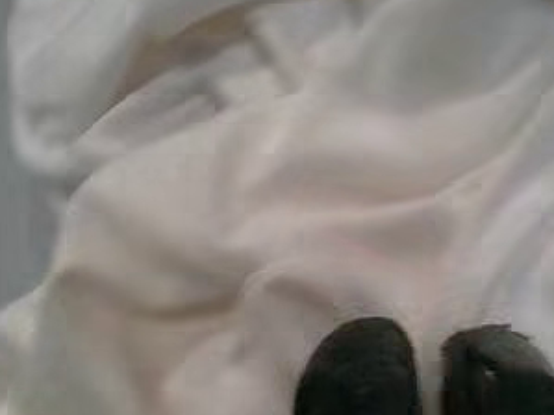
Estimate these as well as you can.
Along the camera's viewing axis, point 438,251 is 11.4 centimeters out.
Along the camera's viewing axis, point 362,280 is 11.4 centimeters out.
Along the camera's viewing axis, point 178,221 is 13.8 centimeters out.
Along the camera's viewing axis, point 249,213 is 13.4 centimeters out.
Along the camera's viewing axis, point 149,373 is 14.5 centimeters out.
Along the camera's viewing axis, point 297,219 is 12.8 centimeters out.
